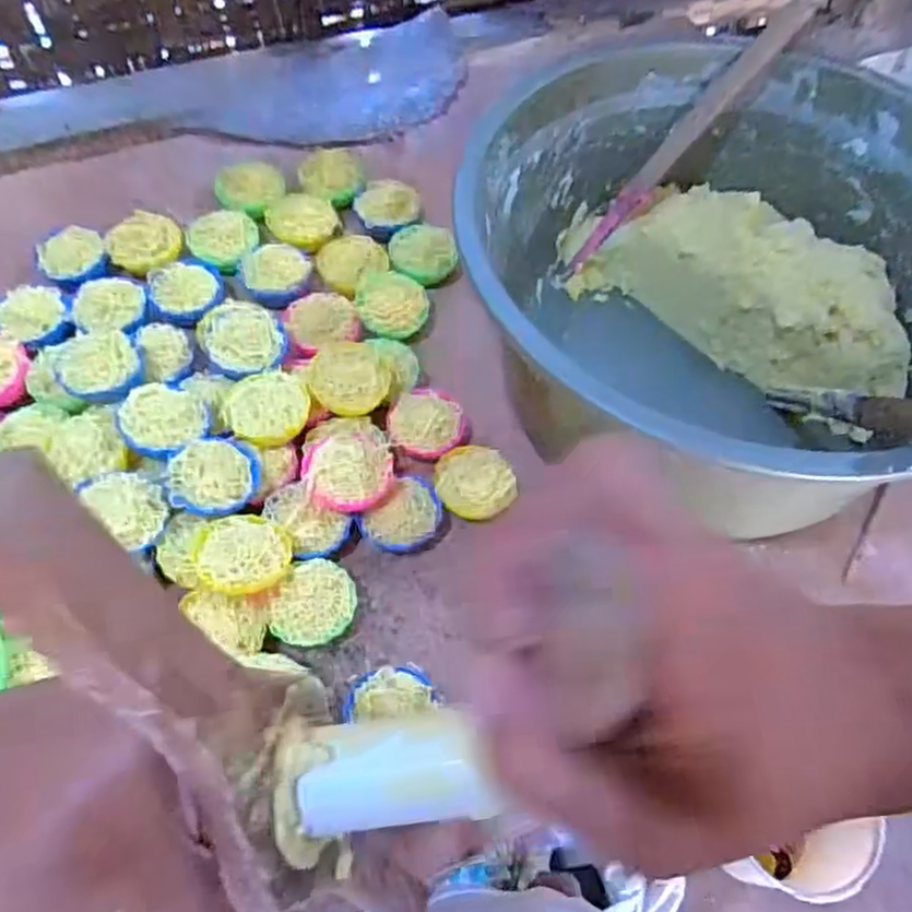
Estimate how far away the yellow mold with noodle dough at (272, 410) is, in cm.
53.1
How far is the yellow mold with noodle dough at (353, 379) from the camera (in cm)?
55.8
